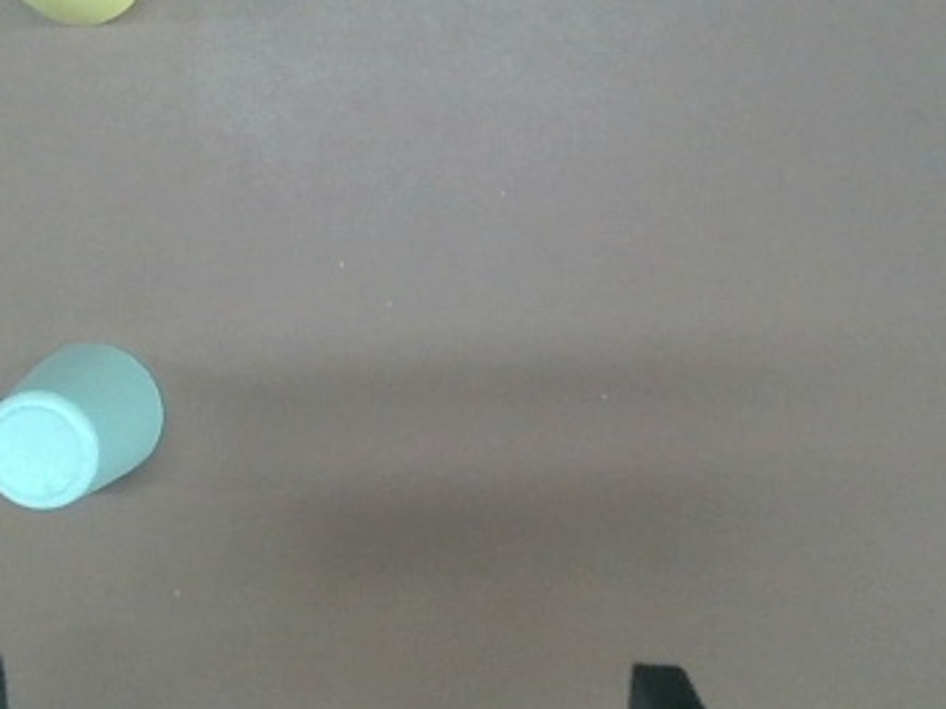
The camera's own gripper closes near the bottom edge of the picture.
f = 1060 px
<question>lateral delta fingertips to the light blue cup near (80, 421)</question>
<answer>13.3 centimetres to the left.</answer>
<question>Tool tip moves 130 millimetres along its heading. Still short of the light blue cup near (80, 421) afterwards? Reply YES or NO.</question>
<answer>YES.</answer>
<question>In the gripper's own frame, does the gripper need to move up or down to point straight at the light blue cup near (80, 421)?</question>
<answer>Down.</answer>
